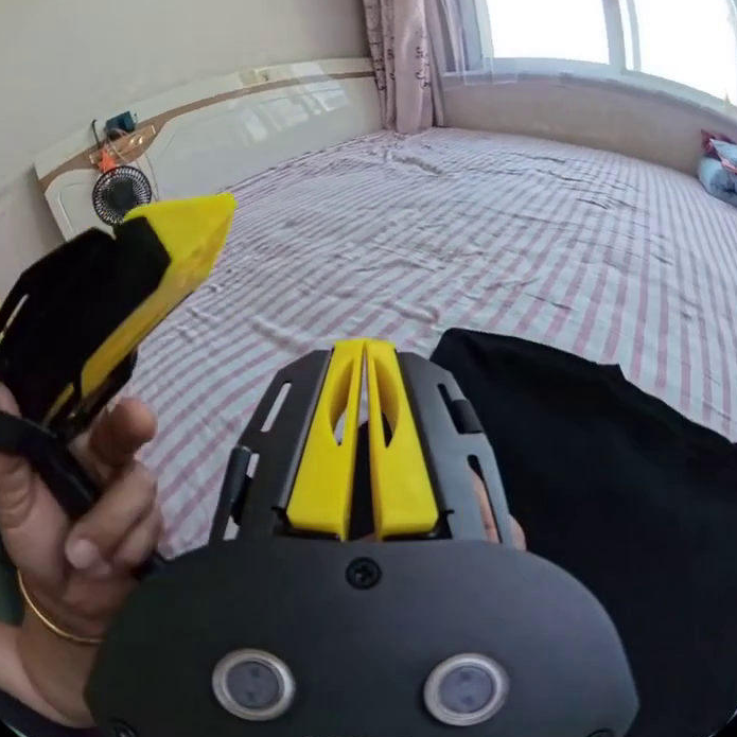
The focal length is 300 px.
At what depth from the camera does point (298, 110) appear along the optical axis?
1.633m

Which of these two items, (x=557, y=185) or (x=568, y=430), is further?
(x=557, y=185)

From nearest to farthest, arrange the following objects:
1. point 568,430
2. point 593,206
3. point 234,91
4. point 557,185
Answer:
point 568,430 < point 593,206 < point 557,185 < point 234,91

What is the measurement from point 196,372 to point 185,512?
0.923 ft

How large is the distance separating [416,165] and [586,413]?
4.690 ft

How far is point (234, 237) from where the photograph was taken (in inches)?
39.23

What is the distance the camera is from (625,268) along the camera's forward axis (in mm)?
506

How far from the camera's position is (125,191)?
2.575 ft

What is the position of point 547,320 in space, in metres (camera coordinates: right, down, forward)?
(0.305, -0.077, 0.452)

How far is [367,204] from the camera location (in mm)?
982

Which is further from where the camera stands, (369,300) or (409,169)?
(409,169)

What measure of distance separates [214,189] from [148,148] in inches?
19.53

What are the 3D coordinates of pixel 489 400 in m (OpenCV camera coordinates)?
(0.159, 0.043, 0.375)

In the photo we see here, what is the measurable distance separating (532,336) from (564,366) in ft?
0.301

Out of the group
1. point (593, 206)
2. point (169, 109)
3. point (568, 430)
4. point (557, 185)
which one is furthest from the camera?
point (169, 109)

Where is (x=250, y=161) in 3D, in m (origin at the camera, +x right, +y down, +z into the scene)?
(-0.782, -1.347, 1.588)

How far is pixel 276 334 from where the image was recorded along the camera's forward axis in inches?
22.66

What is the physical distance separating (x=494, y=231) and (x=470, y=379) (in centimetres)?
52.8

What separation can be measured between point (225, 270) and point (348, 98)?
216.4 cm

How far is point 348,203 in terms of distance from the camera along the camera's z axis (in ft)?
3.350

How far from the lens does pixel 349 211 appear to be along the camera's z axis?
0.957m

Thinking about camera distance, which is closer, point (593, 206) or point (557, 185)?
point (593, 206)

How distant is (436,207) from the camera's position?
870 mm
